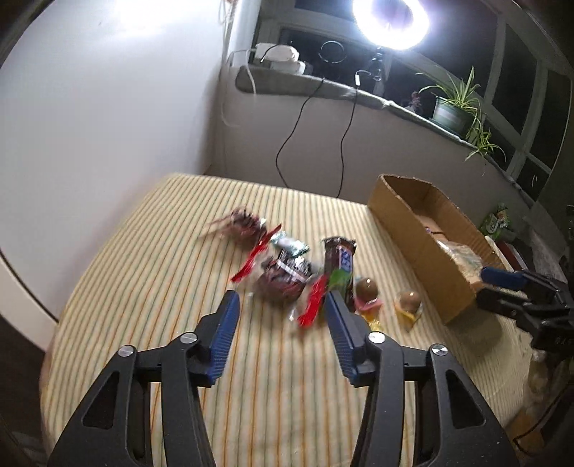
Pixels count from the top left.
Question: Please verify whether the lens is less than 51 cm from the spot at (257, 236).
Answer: yep

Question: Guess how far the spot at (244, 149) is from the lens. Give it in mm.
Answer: about 608 mm

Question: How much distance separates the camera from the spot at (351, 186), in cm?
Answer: about 68.4 cm

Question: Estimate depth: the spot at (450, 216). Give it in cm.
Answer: about 34.4 cm

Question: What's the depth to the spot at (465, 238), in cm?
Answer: about 30.9 cm

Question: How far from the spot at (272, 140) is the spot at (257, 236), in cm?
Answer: about 44.9 cm

